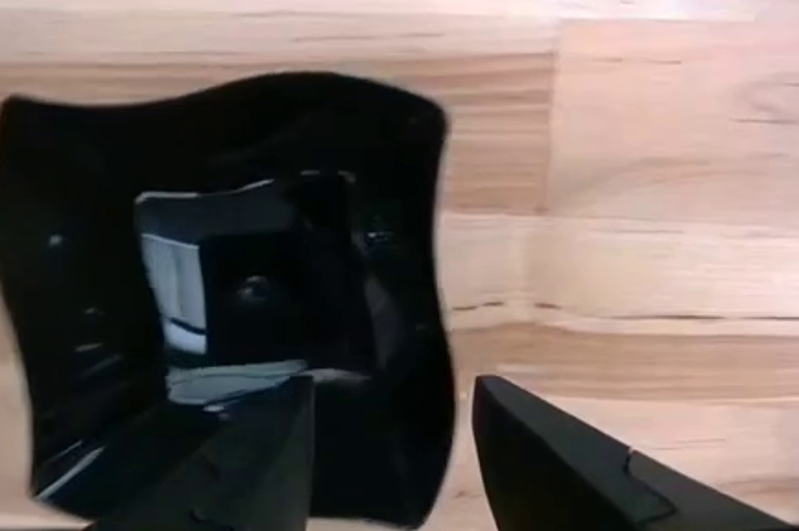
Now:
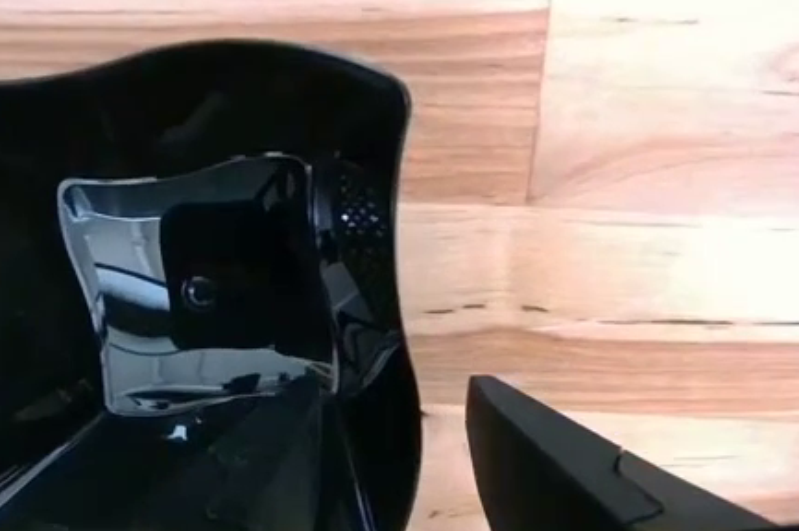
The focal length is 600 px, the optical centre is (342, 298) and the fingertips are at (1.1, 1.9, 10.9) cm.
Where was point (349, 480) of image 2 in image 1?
[391, 456]
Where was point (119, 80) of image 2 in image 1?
[203, 105]
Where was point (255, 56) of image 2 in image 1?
[316, 86]
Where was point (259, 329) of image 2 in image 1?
[304, 326]
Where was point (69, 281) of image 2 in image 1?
[140, 281]
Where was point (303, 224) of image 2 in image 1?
[345, 233]
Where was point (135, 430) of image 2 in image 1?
[187, 415]
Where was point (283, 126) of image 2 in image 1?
[333, 147]
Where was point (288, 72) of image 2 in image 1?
[343, 101]
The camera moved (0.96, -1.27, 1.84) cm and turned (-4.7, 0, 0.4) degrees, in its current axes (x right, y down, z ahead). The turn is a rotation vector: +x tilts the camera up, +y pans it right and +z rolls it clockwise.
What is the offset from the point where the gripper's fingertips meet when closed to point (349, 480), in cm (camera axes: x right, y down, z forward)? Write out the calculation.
In image 1: (391, 456)
Lens distortion: small
With the camera's turn undone = (391, 456) rotated by (4.7, 0, -0.4) degrees = (391, 404)
Shift in y = 404 - 480 = -76 px
Pixels from centre = 404 - 298 = 106 px
Depth = (focal length * move down - pixels from centre * move ahead) / shift = (600 * (-1.27) - 106 * 1.84) / (-76) = (-762 - 195.04) / (-76) = -957.04 / (-76) = 12.6 cm
Right of the camera = (x - centre x) * depth / focal length = (349 - 342) * 12.6 / 600 = 0.1 cm
Down from the camera = (y - centre y) * depth / focal length = (480 - 298) * 12.6 / 600 = 3.8 cm
From the fingertips = (right, down, depth) - fingertips = (0.1, 3.8, 12.6) - (1.1, 1.9, 10.9) = (-1.0, 1.9, 1.7) cm
If I closed now, would that point be between the fingertips? no
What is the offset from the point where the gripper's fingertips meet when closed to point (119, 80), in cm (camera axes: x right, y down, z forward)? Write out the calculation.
In image 1: (203, 105)
Lens distortion: small
With the camera's turn undone = (203, 105) rotated by (4.7, 0, -0.4) degrees = (197, 50)
Shift in x = 197 - 119 = 78 px
Pixels from centre = 197 - 342 = -145 px
Depth = (focal length * move right - pixels from centre * move ahead) / shift = (600 * 0.96 - (-145) * 1.84) / 78 = (576 - (-266.8)) / 78 = 842.8 / 78 = 10.8 cm
Right of the camera = (x - centre x) * depth / focal length = (119 - 342) * 10.8 / 600 = -4.0 cm
Down from the camera = (y - centre y) * depth / focal length = (80 - 298) * 10.8 / 600 = -3.9 cm
From the fingertips = (right, down, depth) - fingertips = (-4.0, -3.9, 10.8) - (1.1, 1.9, 10.9) = (-5.1, -5.8, -0.1) cm
If I closed now, would that point be between the fingertips? no
